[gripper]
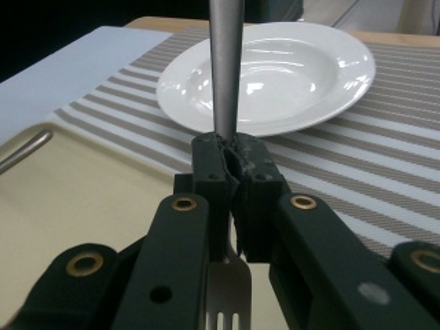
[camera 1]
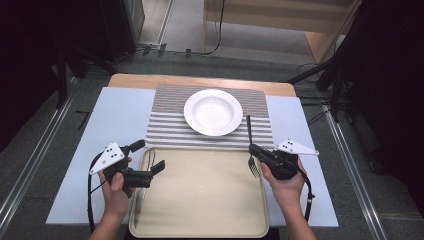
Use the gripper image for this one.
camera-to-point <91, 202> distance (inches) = 10.1
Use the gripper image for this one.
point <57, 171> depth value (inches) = 11.6
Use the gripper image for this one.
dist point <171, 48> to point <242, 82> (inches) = 7.0
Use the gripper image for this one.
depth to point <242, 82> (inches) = 13.7
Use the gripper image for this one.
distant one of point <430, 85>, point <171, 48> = point <171, 48>
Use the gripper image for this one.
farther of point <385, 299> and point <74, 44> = point <74, 44>
